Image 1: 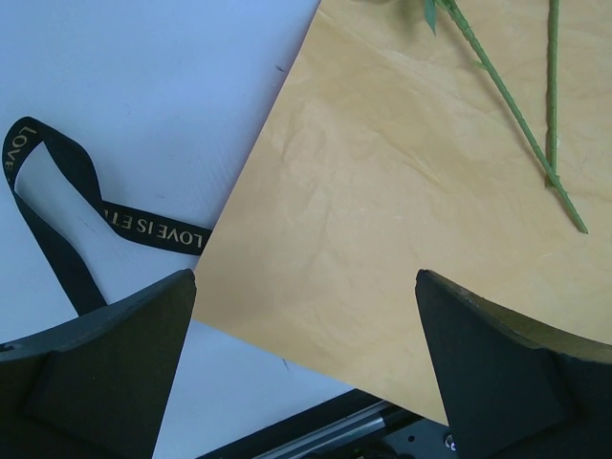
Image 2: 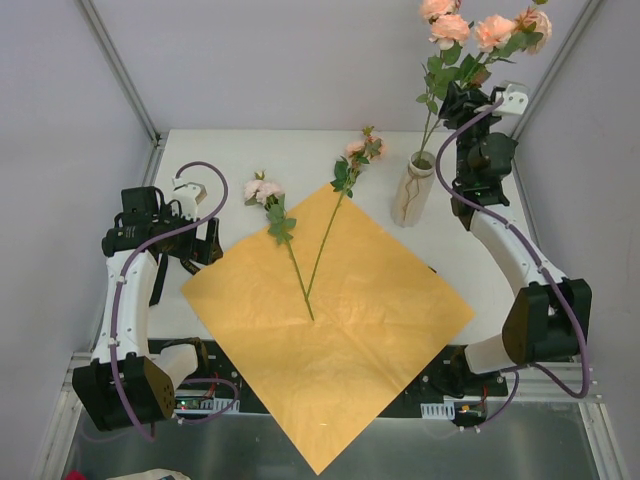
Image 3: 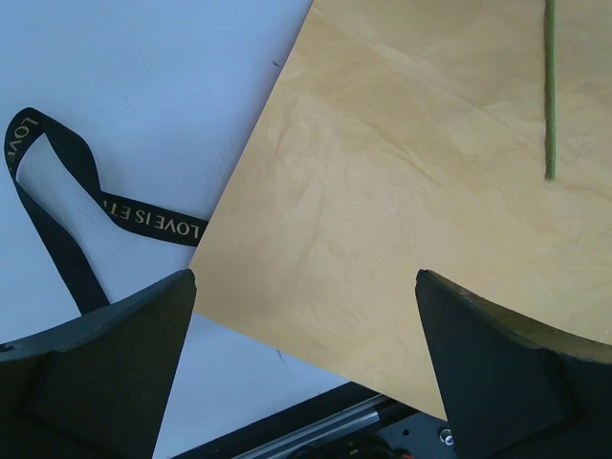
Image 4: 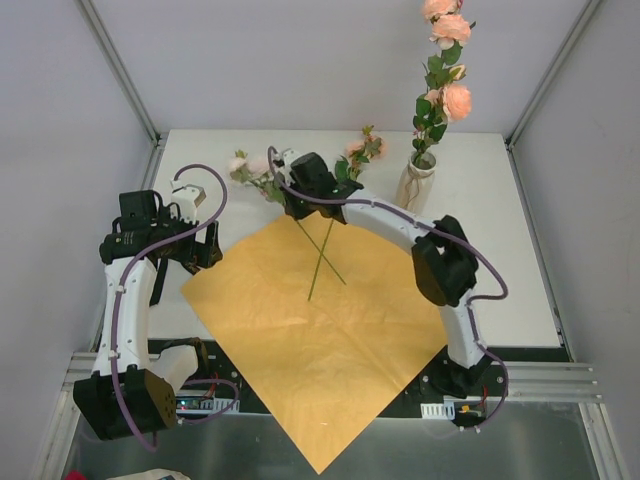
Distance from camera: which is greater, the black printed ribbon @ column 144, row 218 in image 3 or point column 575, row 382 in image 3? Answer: The black printed ribbon @ column 144, row 218 in image 3
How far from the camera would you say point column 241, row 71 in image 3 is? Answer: 278 millimetres
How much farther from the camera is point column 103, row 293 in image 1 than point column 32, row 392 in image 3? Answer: 222 millimetres
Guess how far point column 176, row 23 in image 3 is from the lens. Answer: 268 millimetres
